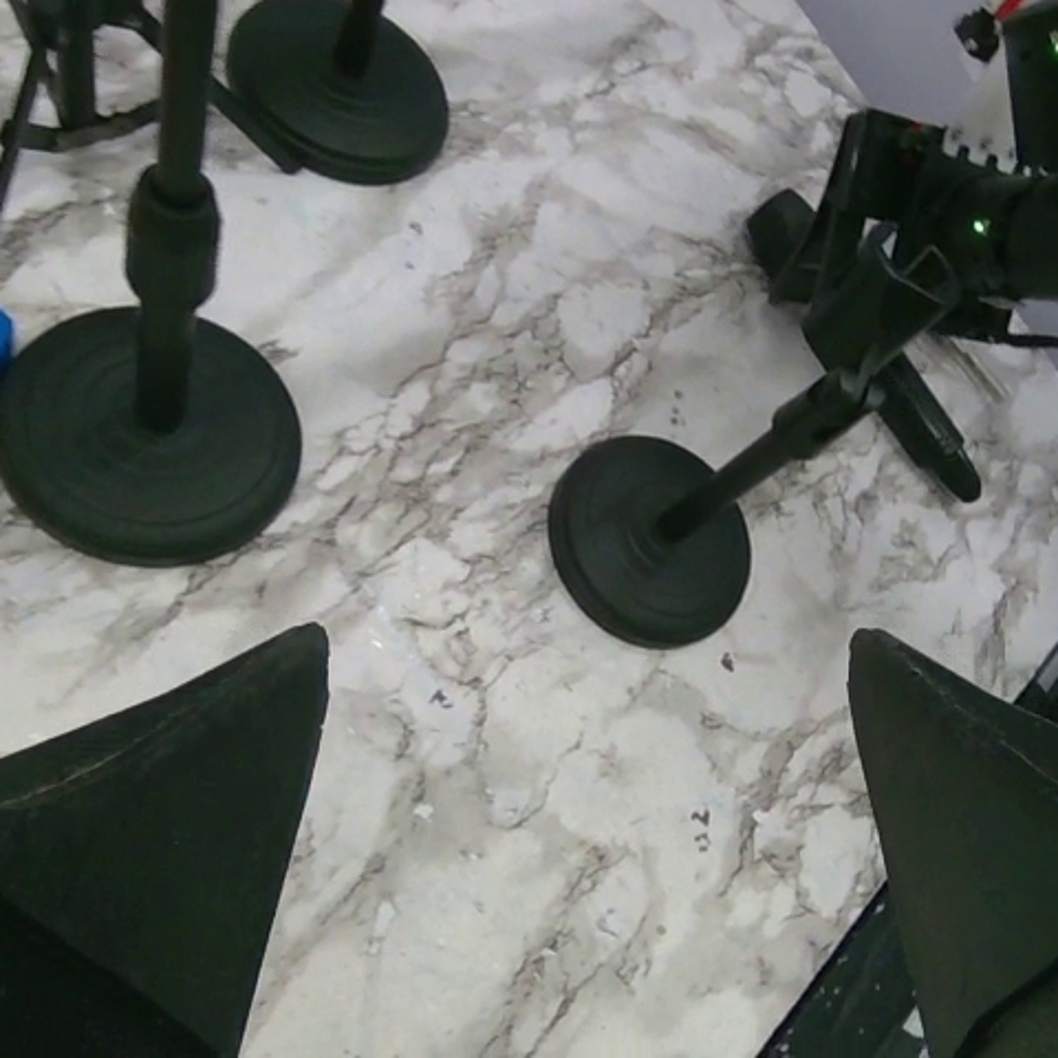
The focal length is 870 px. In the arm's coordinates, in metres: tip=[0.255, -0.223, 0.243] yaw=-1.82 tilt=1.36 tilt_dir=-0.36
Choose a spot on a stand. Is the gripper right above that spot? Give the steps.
Stand: at (146, 430)
Where the gripper would land: (332, 822)
Error right in the image ~ -0.095 m
Error up in the image ~ 0.134 m
Image right, in the arm's axes = (cos(yaw), sin(yaw)) = (cos(-1.82), sin(-1.82)) = (-0.247, -0.969)
Image up, in the arm's axes = (-sin(yaw), cos(yaw)) = (0.969, -0.247)
Move = error right * image right + error up * image up = -0.095 * (-0.247, -0.969) + 0.134 * (0.969, -0.247) = (0.153, 0.059) m
Target = tip + move = (0.255, -0.223) + (0.153, 0.059) = (0.408, -0.164) m
Distance to move = sqrt(0.153**2 + 0.059**2) = 0.164 m
Lined up (within 0.02 m)? 0.164 >= 0.02, so no
